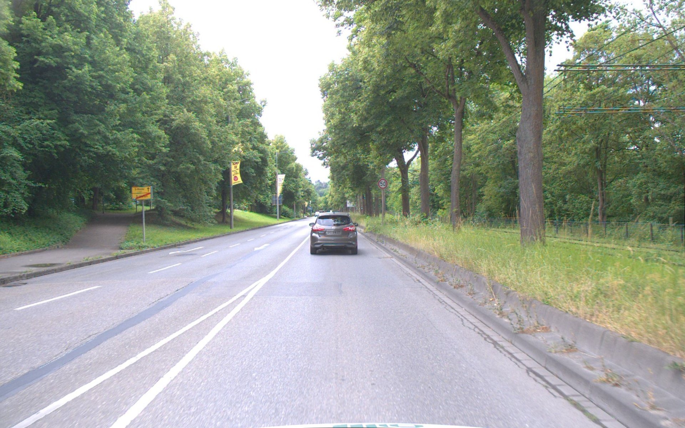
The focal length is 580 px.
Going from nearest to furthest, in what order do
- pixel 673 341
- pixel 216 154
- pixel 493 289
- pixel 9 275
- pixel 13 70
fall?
pixel 673 341
pixel 493 289
pixel 9 275
pixel 13 70
pixel 216 154

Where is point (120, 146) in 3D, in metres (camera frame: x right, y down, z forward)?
(-10.51, -2.81, 26.60)

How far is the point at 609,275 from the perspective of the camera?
847 cm

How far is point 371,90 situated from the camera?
26.7 meters

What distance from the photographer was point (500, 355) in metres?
6.37

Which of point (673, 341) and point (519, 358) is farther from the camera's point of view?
point (519, 358)

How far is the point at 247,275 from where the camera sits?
14.0 meters

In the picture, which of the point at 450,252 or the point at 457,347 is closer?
the point at 457,347

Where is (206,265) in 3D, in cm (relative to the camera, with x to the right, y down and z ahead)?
(-419, 156, 1702)

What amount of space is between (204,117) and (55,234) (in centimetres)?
1496

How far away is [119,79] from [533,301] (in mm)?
22663

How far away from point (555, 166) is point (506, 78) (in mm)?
31119

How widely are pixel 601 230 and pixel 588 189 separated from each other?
9891mm

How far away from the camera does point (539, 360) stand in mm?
6052

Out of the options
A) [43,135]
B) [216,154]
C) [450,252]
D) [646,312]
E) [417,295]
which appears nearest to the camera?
[646,312]

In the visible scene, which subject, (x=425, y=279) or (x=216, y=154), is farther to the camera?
(x=216, y=154)

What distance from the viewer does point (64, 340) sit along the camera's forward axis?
7.00 m

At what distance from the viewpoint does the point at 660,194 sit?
111 ft

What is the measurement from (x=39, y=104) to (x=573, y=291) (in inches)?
971

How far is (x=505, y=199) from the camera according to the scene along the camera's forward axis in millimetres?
58904

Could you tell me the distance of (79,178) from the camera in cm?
3291

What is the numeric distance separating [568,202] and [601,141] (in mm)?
8819

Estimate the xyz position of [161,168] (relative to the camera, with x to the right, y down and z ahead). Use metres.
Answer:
(-12.79, -2.76, 39.42)
